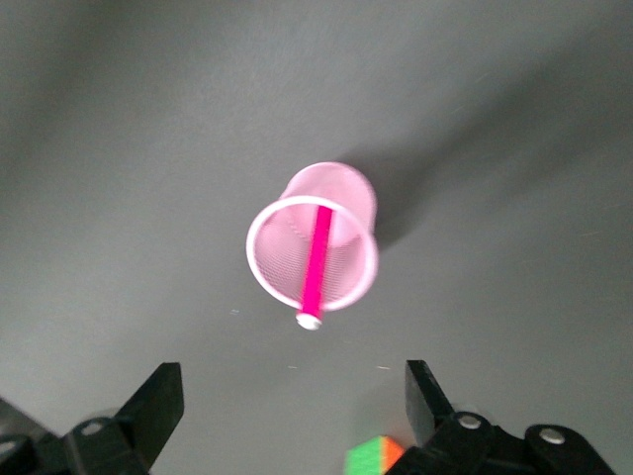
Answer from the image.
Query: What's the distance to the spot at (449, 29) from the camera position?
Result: 0.268 m.
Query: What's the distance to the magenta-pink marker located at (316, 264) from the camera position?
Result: 0.277 m.
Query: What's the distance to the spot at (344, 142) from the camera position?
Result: 0.318 m.
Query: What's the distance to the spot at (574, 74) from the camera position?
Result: 0.267 m.
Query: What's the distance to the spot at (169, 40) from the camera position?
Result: 0.304 m.
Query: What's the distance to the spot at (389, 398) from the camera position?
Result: 0.442 m.
